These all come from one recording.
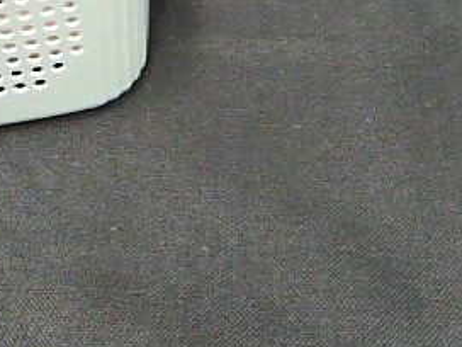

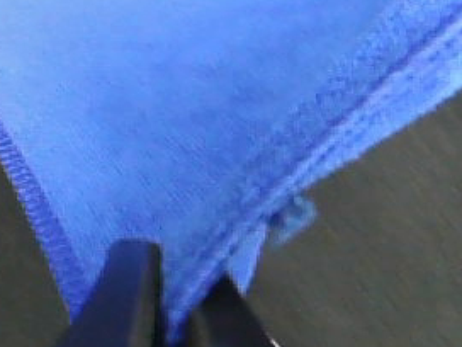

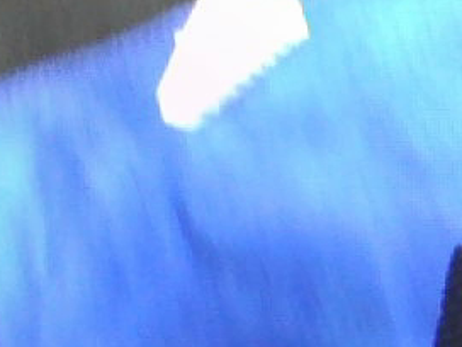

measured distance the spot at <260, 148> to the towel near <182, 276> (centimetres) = 3.1
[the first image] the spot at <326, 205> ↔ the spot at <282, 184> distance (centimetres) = 2.4
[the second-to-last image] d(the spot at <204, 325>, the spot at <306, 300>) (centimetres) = 35.0
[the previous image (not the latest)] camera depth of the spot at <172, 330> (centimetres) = 10.1
